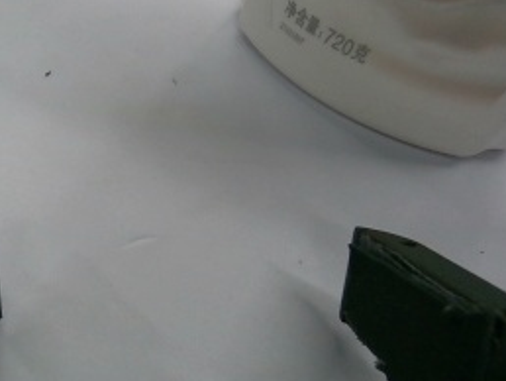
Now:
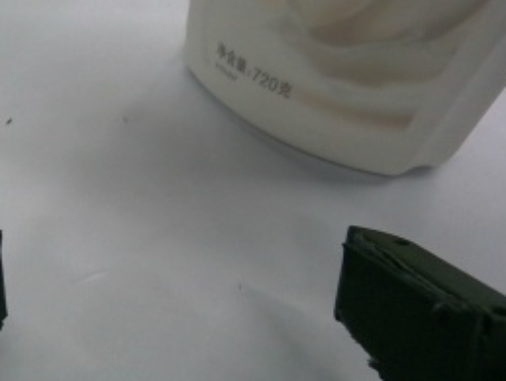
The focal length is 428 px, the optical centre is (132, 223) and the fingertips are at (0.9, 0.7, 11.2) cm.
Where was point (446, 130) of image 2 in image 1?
out of view
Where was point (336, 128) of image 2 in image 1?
[412, 99]
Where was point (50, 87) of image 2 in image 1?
[92, 42]
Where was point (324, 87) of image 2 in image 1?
[409, 50]
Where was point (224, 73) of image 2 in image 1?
[289, 35]
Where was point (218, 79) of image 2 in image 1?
[280, 43]
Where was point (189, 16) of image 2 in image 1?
out of view
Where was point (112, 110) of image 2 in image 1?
[160, 71]
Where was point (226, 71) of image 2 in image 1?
[292, 33]
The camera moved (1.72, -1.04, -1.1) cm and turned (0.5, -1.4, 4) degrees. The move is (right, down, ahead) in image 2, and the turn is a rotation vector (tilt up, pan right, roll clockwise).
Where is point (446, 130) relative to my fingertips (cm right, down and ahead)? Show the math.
In image 1: out of view, so can't triangulate
Depth by eye ≈ 11.7 cm
Right of the camera = (x − centre x) × depth ÷ focal length = (446 − 132) × 11.7 ÷ 428 = 8.6 cm
Down from the camera = (y − centre y) × depth ÷ focal length = (130 − 223) × 11.7 ÷ 428 = -2.5 cm
From the fingertips = (right, down, depth) − fingertips = (8.6, -2.5, 11.7) − (0.9, 0.7, 11.2) = (7.7, -3.2, 0.5) cm
Between the fingers? no
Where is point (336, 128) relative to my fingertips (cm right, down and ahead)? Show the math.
In image 1: (412, 99)
Lens distortion: small
With the camera's turn undone = (412, 99) rotated by (-0.5, 1.4, -4) degrees = (417, 81)
Parallax in x = 417 − 336 = 81 px
Pixels from centre = 417 − 132 = 285 px
Depth = (focal length × move right − pixels from centre × move ahead) ÷ parallax = (428 × 1.72 − 285 × (-1.1)) ÷ 81 = (736.16 − (-313.5)) ÷ 81 = 1049.66 ÷ 81 = 13.0 cm
Right of the camera = (x − centre x) × depth ÷ focal length = (336 − 132) × 13.0 ÷ 428 = 6.2 cm
Down from the camera = (y − centre y) × depth ÷ focal length = (128 − 223) × 13.0 ÷ 428 = -2.9 cm
From the fingertips = (right, down, depth) − fingertips = (6.2, -2.9, 13.0) − (0.9, 0.7, 11.2) = (5.3, -3.6, 1.8) cm
Between the fingers? no
